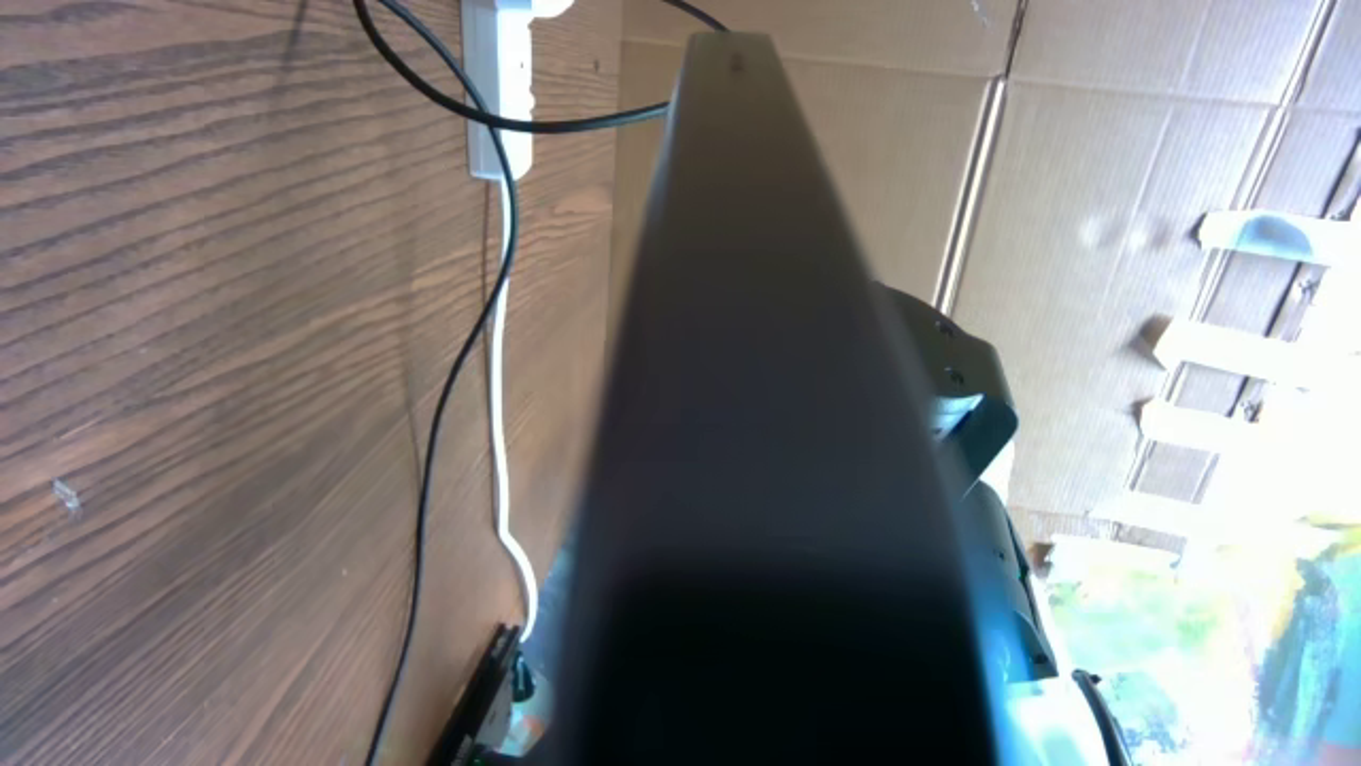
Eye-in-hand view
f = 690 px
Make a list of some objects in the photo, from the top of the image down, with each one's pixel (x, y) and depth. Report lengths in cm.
1. white power strip: [496, 35]; 41.0 cm
2. brown cardboard sheet: [1045, 171]; 79.5 cm

